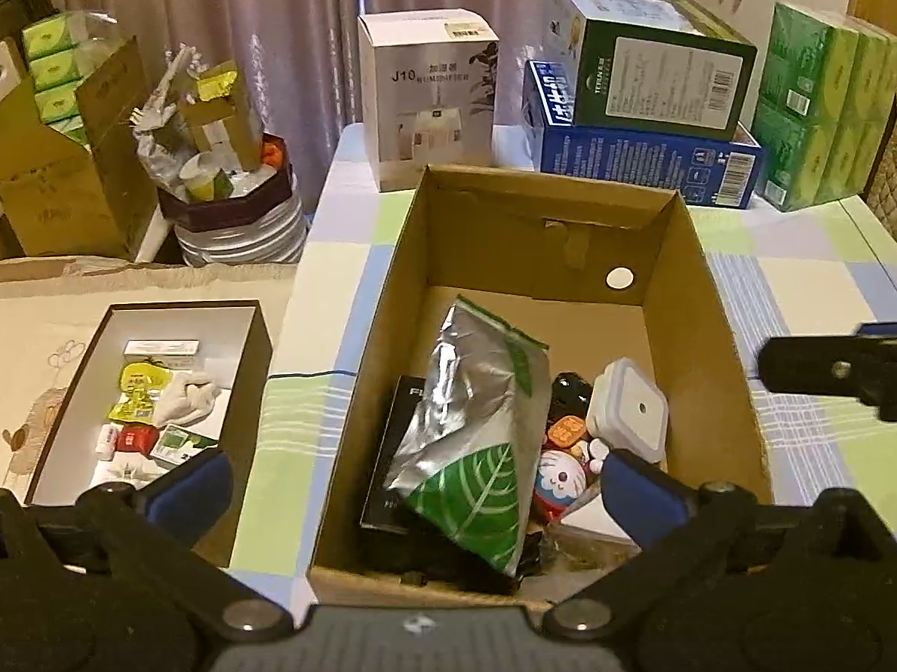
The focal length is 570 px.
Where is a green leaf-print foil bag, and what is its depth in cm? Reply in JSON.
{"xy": [464, 464], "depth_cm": 27.4}
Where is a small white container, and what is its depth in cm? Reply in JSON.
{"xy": [628, 409], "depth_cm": 36.1}
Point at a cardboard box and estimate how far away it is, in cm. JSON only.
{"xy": [531, 246], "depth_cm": 47.0}
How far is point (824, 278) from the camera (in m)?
0.53
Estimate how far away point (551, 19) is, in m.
0.66
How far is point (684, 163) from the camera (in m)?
0.59
